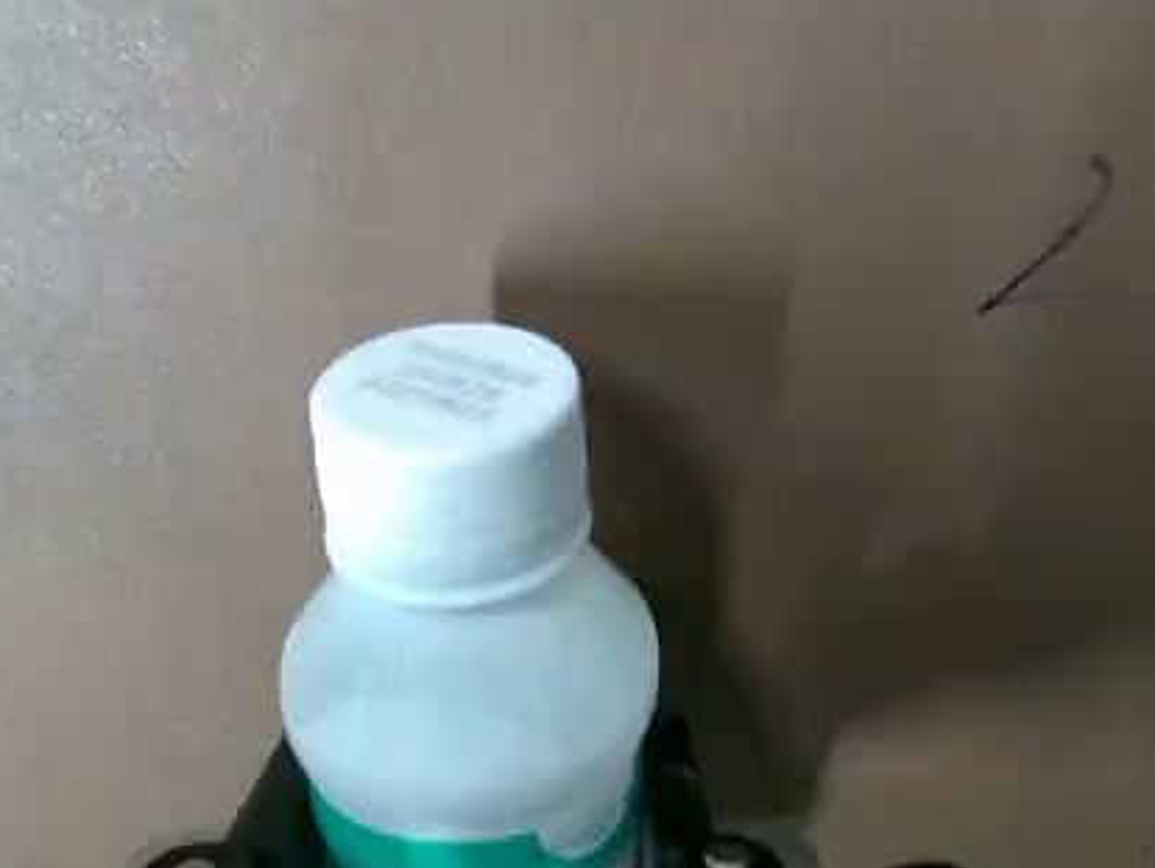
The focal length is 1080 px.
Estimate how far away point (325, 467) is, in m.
0.112
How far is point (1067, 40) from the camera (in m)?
0.106
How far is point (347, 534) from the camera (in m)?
0.111
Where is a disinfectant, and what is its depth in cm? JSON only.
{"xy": [472, 662], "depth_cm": 11.1}
